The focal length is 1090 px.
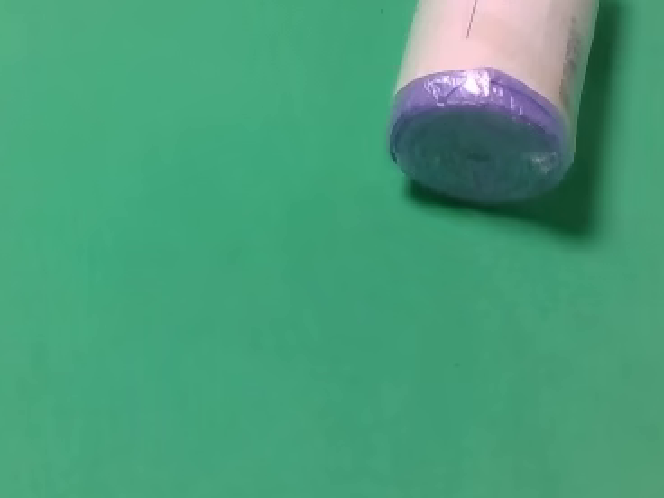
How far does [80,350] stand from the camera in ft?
1.205

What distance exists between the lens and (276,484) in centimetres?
35.0

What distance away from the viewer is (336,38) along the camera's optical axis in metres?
0.437

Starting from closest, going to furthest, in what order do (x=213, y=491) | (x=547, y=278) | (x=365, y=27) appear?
(x=213, y=491)
(x=547, y=278)
(x=365, y=27)

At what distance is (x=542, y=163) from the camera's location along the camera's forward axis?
0.369m

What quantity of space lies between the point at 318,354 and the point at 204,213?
0.068 meters

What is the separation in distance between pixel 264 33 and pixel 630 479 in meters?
0.214

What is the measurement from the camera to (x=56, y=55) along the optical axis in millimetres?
426

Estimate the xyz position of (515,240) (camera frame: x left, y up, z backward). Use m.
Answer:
(-0.065, 0.003, -0.397)

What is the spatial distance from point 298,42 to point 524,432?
17.6 cm

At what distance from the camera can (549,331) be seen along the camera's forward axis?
1.250ft

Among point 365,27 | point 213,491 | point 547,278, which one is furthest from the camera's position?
point 365,27

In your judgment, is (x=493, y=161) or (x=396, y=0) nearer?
(x=493, y=161)

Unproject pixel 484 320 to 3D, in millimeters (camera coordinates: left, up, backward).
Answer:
(-52, -24, -381)

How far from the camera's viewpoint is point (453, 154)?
0.374 meters

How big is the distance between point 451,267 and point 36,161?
158mm

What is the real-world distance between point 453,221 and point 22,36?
18.6cm

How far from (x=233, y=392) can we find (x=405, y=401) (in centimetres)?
5.6

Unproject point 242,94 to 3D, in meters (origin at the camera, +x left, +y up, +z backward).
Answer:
(0.035, 0.060, -0.422)

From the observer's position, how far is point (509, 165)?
37.3cm

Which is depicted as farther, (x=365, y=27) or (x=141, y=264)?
(x=365, y=27)

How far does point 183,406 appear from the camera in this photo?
0.360 metres
